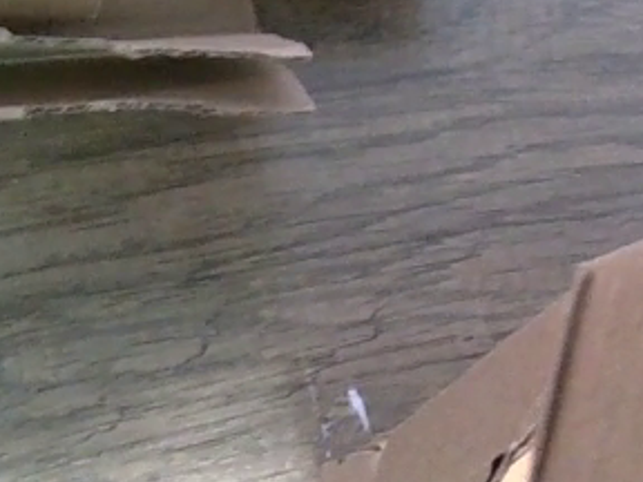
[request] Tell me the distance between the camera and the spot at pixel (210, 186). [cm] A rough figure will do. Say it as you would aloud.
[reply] Twenty-four centimetres
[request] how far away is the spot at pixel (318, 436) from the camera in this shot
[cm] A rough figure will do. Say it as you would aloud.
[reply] Twenty-two centimetres
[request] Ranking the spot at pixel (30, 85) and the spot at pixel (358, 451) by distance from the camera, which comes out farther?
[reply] The spot at pixel (358, 451)
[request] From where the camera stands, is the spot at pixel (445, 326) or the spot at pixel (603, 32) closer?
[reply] The spot at pixel (445, 326)
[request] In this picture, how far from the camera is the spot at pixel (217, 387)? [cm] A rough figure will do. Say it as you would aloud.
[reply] Twenty-two centimetres
